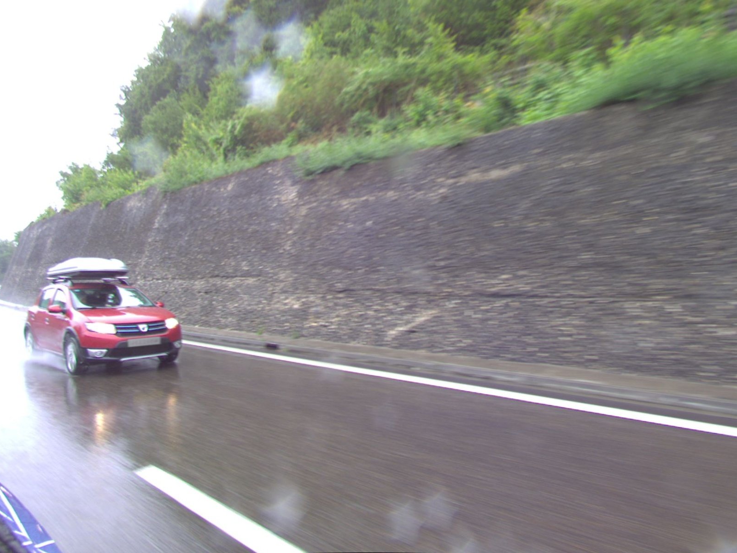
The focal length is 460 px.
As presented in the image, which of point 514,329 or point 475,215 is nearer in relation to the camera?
point 514,329

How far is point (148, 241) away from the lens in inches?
756

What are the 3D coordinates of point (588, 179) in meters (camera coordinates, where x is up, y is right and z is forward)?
(1.50, 3.51, 7.31)

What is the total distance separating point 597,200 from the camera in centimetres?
711

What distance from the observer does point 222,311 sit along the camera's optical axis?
13725mm

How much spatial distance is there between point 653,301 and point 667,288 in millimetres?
245

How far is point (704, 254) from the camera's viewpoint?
19.8 feet

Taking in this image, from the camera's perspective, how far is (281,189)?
13.3 meters

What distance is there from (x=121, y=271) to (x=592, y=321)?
64.6ft

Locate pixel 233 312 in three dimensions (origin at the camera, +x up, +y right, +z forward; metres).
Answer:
(-0.99, -3.84, 13.08)

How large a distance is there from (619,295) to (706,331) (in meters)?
1.11

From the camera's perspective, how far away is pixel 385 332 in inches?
365

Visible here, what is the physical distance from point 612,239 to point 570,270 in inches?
29.0

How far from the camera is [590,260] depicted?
22.9 ft

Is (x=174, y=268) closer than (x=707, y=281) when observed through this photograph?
No

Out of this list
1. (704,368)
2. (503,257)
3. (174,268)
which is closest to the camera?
(704,368)

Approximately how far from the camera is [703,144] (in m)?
6.37

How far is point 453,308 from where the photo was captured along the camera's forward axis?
8371 mm

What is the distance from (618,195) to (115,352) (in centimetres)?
1008

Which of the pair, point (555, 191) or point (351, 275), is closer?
point (555, 191)

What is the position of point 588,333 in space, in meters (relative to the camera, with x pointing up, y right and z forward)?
(-0.82, 3.23, 6.73)

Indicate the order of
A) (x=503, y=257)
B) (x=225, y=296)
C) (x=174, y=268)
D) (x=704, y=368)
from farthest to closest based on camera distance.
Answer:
(x=174, y=268) > (x=225, y=296) > (x=503, y=257) > (x=704, y=368)

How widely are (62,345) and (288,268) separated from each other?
517 cm
